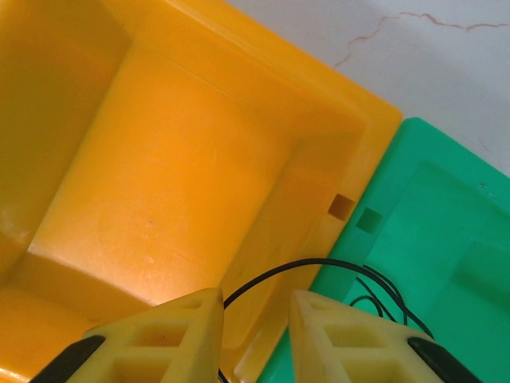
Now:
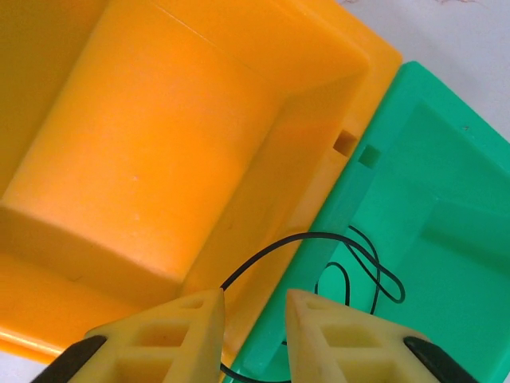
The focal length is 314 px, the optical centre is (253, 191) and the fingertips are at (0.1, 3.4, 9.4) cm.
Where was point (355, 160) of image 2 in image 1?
[352, 225]
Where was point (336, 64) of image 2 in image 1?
[334, 122]
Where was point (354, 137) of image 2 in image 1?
[351, 200]
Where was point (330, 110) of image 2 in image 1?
[328, 169]
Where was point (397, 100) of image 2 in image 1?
[398, 160]
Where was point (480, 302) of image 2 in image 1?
out of view
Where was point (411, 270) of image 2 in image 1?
[442, 318]
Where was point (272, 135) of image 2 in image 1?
[282, 179]
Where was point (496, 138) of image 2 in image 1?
out of view
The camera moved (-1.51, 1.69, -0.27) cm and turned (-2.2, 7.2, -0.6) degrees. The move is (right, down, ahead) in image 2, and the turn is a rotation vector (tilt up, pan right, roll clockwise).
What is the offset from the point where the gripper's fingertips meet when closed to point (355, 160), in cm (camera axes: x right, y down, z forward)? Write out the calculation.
In image 1: (352, 225)
Lens distortion: small
Corrected for the turn = (352, 225) rotated by (2.2, -7.2, 0.6) degrees = (310, 213)
Disparity in y = 213 - 160 = 53 px
Pixels from centre = 213 - 191 = 22 px
Depth = (focal length × move down - pixels from centre × move ahead) / disparity = (314 × 1.69 - 22 × (-0.27)) / 53 = (530.66 - (-5.94)) / 53 = 536.6 / 53 = 10.1 cm
Right of the camera = (x - centre x) × depth / focal length = (355 - 253) × 10.1 / 314 = 3.3 cm
Down from the camera = (y - centre y) × depth / focal length = (160 - 191) × 10.1 / 314 = -1.0 cm
From the fingertips = (right, down, depth) - fingertips = (3.3, -1.0, 10.1) - (0.1, 3.4, 9.4) = (3.2, -4.4, 0.7) cm
Between the fingers? no
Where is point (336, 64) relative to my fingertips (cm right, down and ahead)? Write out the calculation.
In image 1: (334, 122)
Lens distortion: small
Corrected for the turn = (334, 122) rotated by (2.2, -7.2, 0.6) degrees = (294, 112)
Disparity in y = 112 - 64 = 48 px
Pixels from centre = 112 - 191 = -79 px
Depth = (focal length × move down - pixels from centre × move ahead) / disparity = (314 × 1.69 - (-79) × (-0.27)) / 48 = (530.66 - 21.33) / 48 = 509.33 / 48 = 10.6 cm
Right of the camera = (x - centre x) × depth / focal length = (336 - 253) × 10.6 / 314 = 2.8 cm
Down from the camera = (y - centre y) × depth / focal length = (64 - 191) × 10.6 / 314 = -4.3 cm
From the fingertips = (right, down, depth) - fingertips = (2.8, -4.3, 10.6) - (0.1, 3.4, 9.4) = (2.7, -7.7, 1.2) cm
Between the fingers? no
